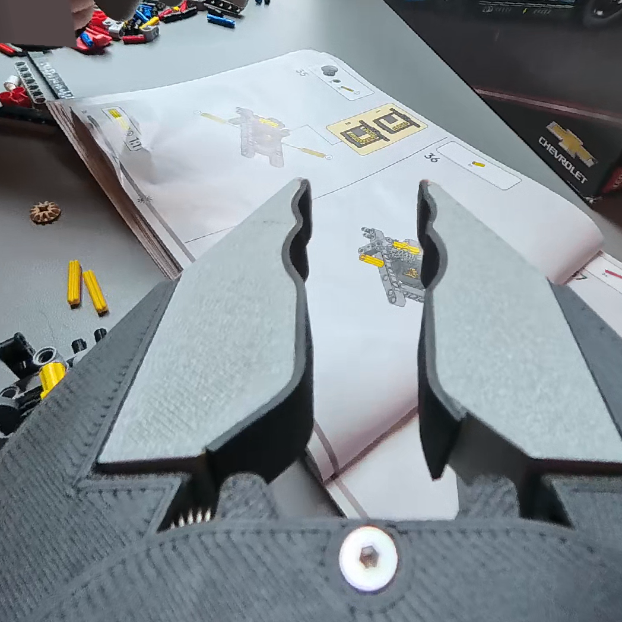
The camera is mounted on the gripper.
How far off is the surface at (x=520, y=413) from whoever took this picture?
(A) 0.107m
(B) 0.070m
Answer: B
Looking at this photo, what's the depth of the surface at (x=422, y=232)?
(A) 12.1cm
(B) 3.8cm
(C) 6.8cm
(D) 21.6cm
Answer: A
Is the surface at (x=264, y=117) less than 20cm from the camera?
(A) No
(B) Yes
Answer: A
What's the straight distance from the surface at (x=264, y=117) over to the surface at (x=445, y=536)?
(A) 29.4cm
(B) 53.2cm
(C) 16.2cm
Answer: A
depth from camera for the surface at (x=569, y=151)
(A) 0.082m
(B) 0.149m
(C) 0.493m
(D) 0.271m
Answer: D
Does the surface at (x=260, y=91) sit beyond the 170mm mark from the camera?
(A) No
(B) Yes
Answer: B
